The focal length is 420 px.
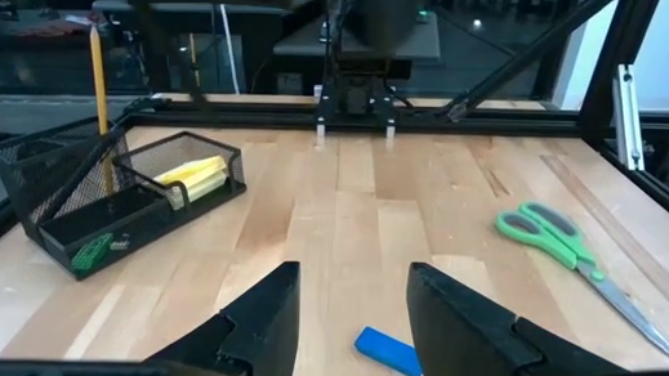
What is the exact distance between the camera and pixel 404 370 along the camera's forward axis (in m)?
0.281

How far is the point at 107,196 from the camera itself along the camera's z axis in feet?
1.374

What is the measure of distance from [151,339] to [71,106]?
354.8 cm

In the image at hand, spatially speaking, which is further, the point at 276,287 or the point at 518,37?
the point at 518,37

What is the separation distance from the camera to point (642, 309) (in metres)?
0.343

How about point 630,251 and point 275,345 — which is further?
point 630,251

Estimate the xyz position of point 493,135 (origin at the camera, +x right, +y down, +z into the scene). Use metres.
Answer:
(0.243, -0.079, 0.657)

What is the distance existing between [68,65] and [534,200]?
144.98 inches

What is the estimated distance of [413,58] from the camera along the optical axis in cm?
86.6

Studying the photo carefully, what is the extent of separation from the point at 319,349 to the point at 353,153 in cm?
33.8

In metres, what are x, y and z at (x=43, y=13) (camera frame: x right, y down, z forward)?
(-1.473, -0.882, 2.073)

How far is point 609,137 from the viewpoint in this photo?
2.113 feet

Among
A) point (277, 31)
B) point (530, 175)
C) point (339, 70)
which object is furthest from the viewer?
point (277, 31)

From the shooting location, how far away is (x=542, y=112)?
2.274ft

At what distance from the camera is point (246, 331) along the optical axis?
0.213 feet

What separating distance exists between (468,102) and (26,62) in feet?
12.329

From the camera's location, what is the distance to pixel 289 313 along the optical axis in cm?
8.2

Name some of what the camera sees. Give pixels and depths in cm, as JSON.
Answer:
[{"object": "small green eraser", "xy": [92, 249], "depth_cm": 35.7}]
